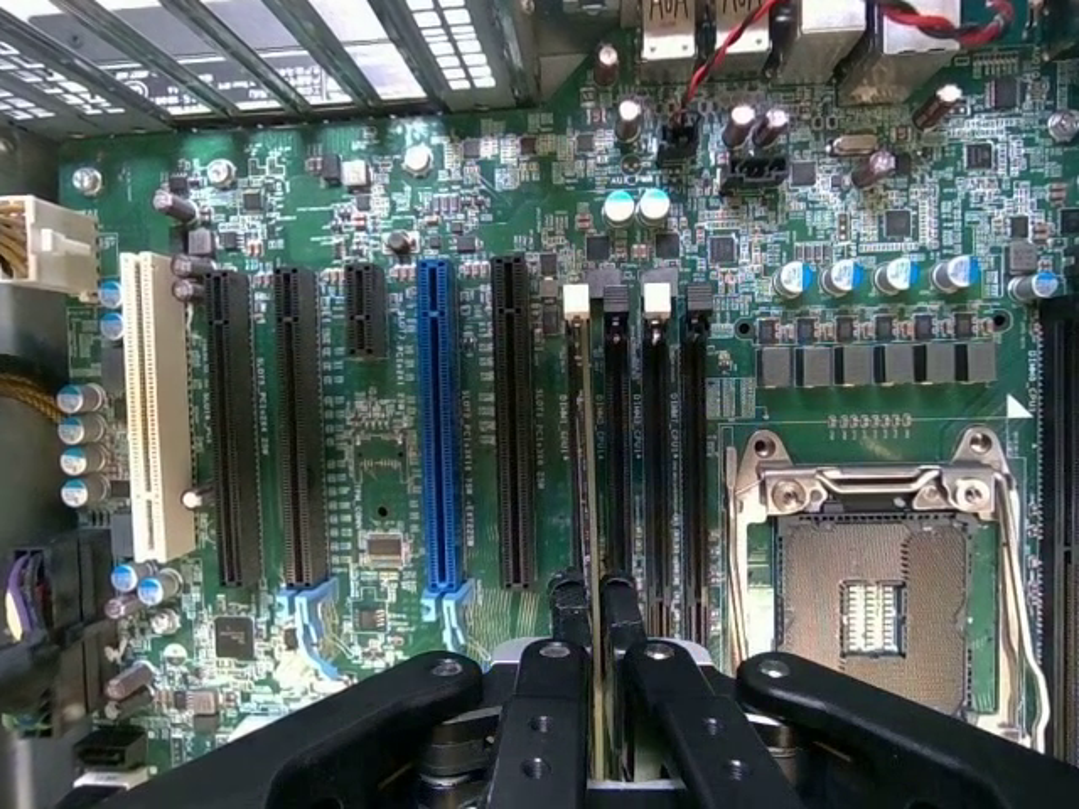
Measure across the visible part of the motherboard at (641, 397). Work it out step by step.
Real size ≈ 26.5 cm
Edge pixels: (94, 411), (1042, 387)
Size in the image = sqrt((1042 - 94)^2 + (411 - 387)^2) = 948 px
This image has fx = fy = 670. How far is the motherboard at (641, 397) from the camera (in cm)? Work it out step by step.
Depth = focal length * real size / size in the image = 670 * 26.5 / 948 = 18.7 cm
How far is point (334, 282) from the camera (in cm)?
18.9
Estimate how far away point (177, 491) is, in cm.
18.7
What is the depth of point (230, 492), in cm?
18.5
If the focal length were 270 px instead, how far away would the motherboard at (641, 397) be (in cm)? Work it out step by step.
Depth = focal length * real size / size in the image = 270 * 26.5 / 948 = 7.5 cm
